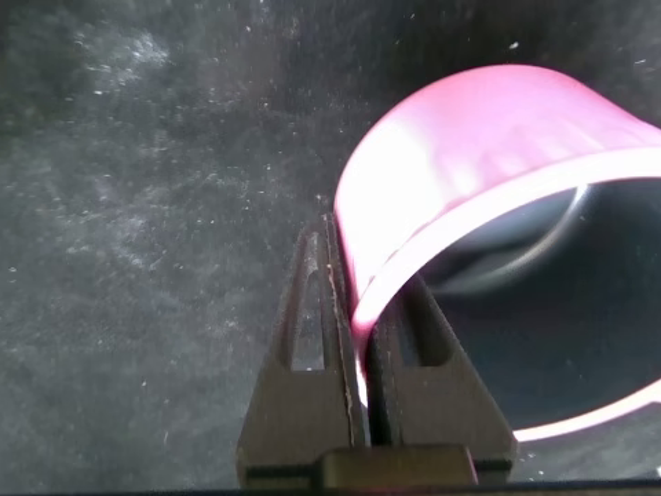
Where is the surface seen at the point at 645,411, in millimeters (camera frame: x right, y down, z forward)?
(164, 85, 240)

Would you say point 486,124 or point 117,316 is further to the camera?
point 117,316

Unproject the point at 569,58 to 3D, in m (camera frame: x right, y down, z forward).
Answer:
(0.065, -0.052, 0.124)

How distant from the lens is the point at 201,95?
10.9 cm

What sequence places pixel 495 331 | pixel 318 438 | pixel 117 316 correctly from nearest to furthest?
pixel 318 438 → pixel 495 331 → pixel 117 316

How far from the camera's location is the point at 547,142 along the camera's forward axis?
0.212 feet

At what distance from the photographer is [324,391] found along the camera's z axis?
66 millimetres

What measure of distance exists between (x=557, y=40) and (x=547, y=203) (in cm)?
4.4

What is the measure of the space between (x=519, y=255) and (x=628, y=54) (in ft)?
0.211

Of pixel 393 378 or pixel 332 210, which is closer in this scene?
pixel 393 378

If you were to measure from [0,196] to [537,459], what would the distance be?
0.272 meters

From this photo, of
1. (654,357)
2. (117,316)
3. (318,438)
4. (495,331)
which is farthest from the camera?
(117,316)

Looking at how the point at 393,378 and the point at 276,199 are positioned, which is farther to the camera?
the point at 276,199

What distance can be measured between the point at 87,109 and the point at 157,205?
30mm

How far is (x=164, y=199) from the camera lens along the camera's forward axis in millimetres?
122

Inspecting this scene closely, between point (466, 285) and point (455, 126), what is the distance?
6.0 centimetres

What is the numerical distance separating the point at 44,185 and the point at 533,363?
0.131 meters

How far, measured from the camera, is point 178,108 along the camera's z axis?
0.359ft

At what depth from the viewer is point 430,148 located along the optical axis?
0.254 ft

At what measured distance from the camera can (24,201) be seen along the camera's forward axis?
114 mm

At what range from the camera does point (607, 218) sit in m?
0.109

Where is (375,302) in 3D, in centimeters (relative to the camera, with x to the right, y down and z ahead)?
(0.7, 0.8, 7.0)

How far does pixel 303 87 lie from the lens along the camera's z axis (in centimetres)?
11.3
